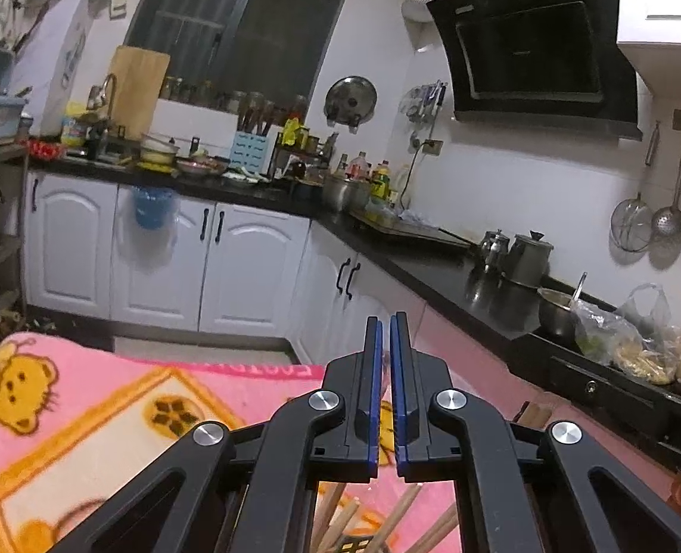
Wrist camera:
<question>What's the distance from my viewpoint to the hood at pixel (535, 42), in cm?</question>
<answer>92.2</answer>
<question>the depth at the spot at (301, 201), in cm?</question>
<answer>159.3</answer>
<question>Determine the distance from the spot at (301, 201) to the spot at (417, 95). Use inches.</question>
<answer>37.4</answer>
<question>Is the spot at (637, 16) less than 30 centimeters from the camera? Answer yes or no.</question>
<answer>no</answer>
